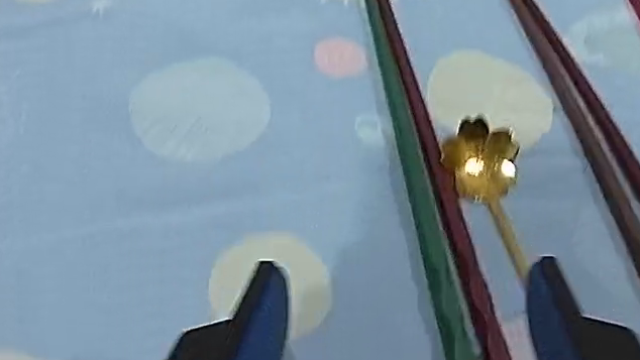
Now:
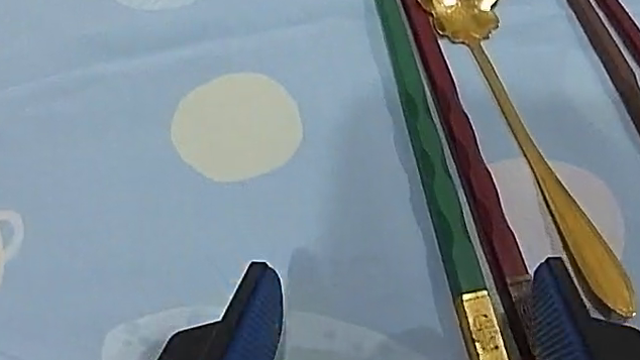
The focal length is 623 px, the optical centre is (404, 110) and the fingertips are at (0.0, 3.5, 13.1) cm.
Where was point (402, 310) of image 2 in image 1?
out of view
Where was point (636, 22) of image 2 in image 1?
out of view
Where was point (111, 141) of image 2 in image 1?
[151, 299]
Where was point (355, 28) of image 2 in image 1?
[381, 187]
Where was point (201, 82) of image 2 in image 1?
[234, 241]
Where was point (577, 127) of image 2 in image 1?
[587, 287]
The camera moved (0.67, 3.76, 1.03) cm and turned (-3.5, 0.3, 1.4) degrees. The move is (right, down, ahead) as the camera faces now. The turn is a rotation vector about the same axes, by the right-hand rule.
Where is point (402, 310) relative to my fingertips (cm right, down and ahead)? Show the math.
Same point in image 1: out of view, so can't triangulate
Estimated depth ≈ 14.1 cm
Right of the camera ≈ 0.0 cm
Down from the camera ≈ 4.7 cm
Offset = (right, down, depth) - fingertips = (0.0, 4.7, 14.1) - (0.0, 3.5, 13.1) = (0.0, 1.2, 1.0) cm
If I closed now, would that point be between the fingertips? maybe
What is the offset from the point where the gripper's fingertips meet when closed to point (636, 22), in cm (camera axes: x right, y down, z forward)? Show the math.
Same point in image 1: out of view, so can't triangulate
Estimated depth ≈ 21.0 cm
Right of the camera ≈ 8.3 cm
Down from the camera ≈ -3.1 cm
Offset = (right, down, depth) - fingertips = (8.3, -3.1, 21.0) - (0.0, 3.5, 13.1) = (8.3, -6.6, 7.9) cm
If I closed now, would that point be between the fingertips? no
